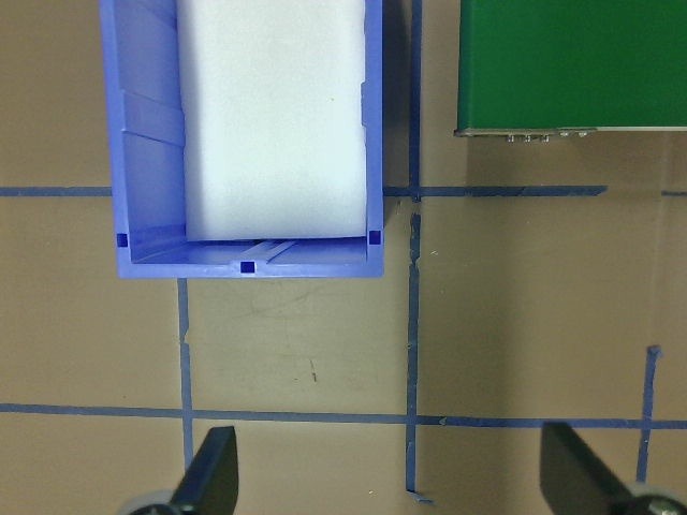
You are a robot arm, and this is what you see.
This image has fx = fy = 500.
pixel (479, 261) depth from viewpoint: 50 centimetres.
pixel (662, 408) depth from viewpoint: 50 centimetres.
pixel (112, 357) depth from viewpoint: 54 centimetres.
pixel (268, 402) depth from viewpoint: 53 centimetres.
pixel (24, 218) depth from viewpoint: 52 centimetres.
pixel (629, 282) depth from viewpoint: 49 centimetres.
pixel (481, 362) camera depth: 51 centimetres.
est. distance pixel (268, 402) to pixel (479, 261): 27 centimetres.
